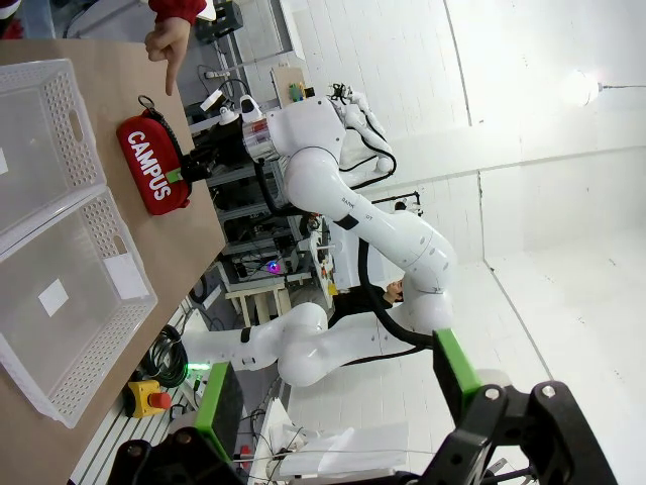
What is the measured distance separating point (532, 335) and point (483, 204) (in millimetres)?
1720

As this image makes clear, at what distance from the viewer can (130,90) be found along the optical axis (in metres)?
0.664

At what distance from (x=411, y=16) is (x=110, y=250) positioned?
3.786 meters

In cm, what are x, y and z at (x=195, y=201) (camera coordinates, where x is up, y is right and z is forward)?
(11.9, -33.5, 91.0)

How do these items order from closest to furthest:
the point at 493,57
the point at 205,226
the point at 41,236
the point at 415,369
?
the point at 41,236
the point at 205,226
the point at 415,369
the point at 493,57

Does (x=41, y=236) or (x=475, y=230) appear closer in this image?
(x=41, y=236)

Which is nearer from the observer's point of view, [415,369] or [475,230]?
[415,369]

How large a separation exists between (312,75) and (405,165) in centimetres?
139.7

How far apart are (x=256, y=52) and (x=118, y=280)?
12.505ft

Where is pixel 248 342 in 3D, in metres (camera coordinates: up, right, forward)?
(-0.233, -0.186, 0.876)

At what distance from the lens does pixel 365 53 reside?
342.2cm

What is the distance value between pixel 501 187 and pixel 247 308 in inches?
119.43

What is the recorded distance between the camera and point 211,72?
314.2 cm

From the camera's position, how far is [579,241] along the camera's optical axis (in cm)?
386.0

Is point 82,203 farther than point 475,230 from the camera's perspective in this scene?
No

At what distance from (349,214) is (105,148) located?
0.470m

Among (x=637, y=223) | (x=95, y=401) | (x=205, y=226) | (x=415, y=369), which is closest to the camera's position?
(x=95, y=401)

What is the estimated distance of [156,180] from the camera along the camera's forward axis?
67.9 cm

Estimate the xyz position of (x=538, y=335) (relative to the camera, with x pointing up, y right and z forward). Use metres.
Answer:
(-0.765, 1.859, 2.749)

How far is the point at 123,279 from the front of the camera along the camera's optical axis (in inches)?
21.84

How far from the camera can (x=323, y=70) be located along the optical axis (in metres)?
3.548

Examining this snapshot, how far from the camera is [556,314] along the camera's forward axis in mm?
2890

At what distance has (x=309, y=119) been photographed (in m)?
0.614
